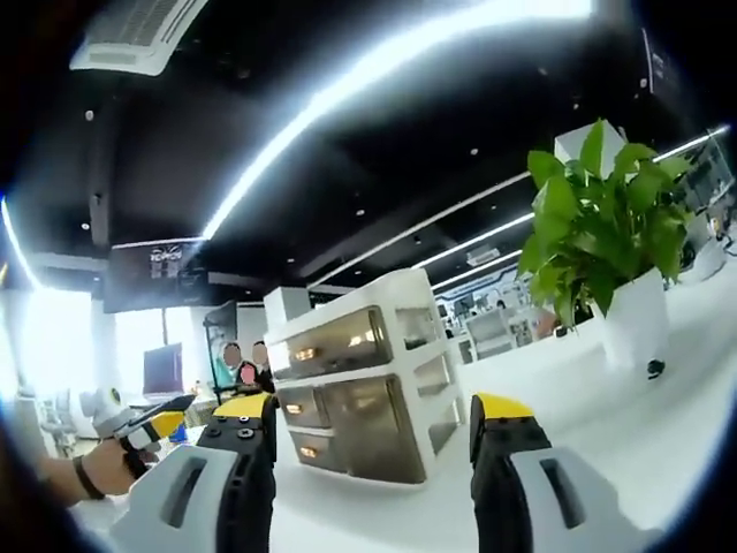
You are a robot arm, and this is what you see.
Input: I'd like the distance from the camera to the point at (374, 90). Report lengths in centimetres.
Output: It's about 157.9 centimetres away.
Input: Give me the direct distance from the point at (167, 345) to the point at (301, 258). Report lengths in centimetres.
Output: Approximately 312.0 centimetres.
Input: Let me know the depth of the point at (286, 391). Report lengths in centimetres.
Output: Roughly 31.3 centimetres from the viewpoint.
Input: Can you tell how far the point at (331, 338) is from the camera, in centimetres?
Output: Approximately 26.6 centimetres.
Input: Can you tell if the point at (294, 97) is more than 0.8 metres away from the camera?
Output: yes
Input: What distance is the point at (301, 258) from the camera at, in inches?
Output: Close to 149.9 inches.
